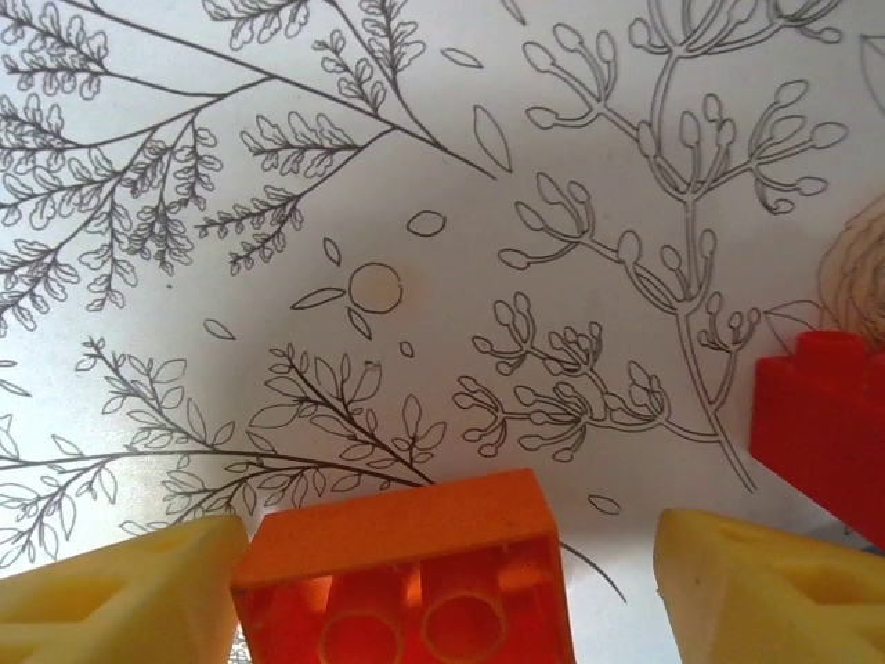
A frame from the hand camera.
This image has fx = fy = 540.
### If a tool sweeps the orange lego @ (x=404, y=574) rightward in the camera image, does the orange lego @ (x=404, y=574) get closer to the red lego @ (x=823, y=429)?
Yes.

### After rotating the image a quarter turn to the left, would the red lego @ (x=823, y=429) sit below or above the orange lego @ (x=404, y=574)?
Above.

